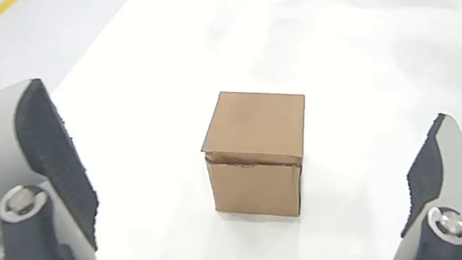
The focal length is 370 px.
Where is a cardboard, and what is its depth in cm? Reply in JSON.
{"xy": [254, 138], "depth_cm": 30.2}
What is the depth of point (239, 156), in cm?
29.6
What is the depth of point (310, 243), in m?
0.32
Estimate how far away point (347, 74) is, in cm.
47.4
